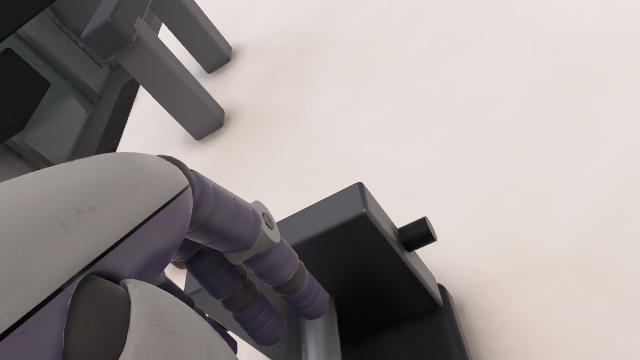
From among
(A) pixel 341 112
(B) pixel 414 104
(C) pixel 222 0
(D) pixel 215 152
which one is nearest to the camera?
(B) pixel 414 104

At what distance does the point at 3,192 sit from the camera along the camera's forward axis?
81 millimetres

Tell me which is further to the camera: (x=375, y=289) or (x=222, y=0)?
(x=222, y=0)

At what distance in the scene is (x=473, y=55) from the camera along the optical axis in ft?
1.69

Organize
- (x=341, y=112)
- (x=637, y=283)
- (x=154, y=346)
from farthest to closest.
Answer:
(x=341, y=112) > (x=637, y=283) > (x=154, y=346)

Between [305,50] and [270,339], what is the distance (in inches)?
22.92

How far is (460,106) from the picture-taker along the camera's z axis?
18.78 inches

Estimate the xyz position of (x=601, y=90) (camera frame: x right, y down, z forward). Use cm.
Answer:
(22.1, -7.0, 40.0)

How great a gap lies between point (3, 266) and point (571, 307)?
316mm

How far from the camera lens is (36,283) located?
0.07m

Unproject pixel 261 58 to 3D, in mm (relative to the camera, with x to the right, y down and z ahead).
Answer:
(-91, -190, 797)

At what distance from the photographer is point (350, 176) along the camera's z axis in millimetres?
498

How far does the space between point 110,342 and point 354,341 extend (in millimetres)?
288

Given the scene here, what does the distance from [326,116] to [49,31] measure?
387.4 centimetres

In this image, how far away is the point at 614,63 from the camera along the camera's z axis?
411 millimetres

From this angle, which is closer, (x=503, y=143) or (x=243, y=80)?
(x=503, y=143)

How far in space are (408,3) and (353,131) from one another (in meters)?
0.22

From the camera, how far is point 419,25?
60.8 cm

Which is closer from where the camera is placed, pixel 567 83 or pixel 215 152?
pixel 567 83

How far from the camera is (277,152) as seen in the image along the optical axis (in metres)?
0.60

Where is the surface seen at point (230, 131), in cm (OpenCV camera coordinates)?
(-12.2, -6.6, 69.5)

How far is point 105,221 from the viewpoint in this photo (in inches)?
3.48

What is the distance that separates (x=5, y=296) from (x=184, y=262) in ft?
0.43
